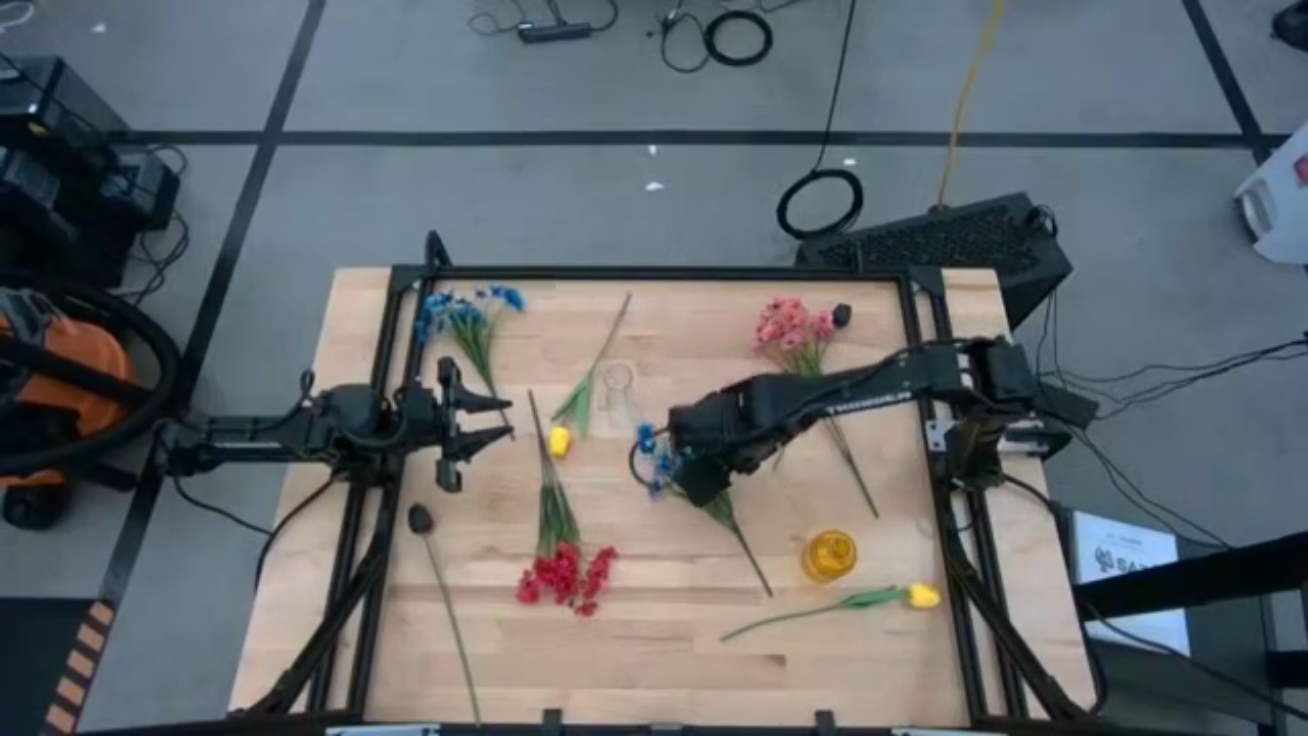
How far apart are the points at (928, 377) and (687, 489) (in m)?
0.34
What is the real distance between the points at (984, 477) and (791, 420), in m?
0.38
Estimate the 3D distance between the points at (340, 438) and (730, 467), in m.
0.51
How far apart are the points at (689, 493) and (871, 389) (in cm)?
29.2
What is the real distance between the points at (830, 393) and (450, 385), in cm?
51.3
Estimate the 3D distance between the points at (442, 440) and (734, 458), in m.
0.39
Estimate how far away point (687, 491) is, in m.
0.87
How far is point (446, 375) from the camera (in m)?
0.88
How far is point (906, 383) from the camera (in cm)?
67.1
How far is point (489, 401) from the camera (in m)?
0.89
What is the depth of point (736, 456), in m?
0.84
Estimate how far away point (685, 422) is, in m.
0.77
